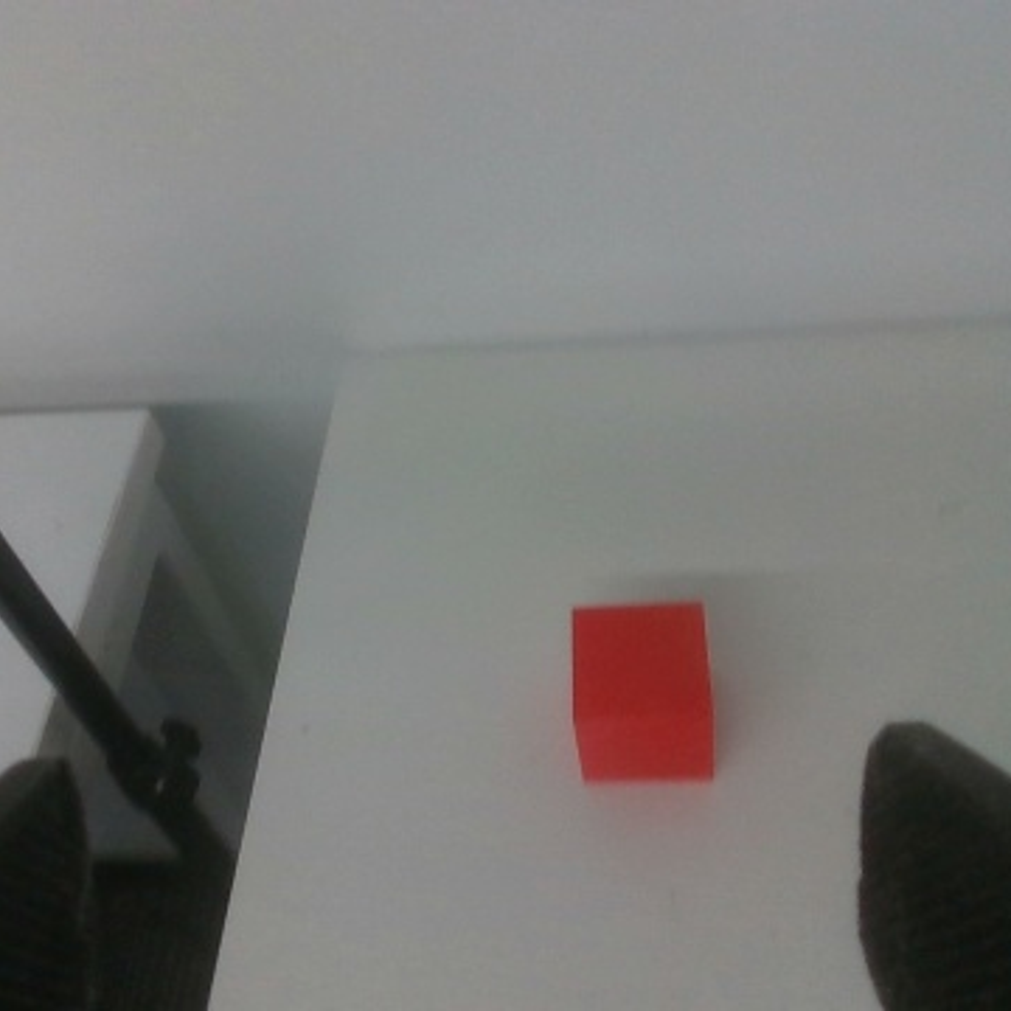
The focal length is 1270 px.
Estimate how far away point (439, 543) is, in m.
0.58
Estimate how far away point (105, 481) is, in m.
0.64
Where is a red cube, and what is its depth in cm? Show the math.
Pixel: (644, 703)
Edges: (643, 605), (643, 779)
Size in the image = 779 - 605 = 174 px
Actual size: about 6.5 cm
Distance from the camera = focal length * actual size / size in the image = 1270 * 6.5 / 174 = 47.4 cm
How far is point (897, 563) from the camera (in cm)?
52.2
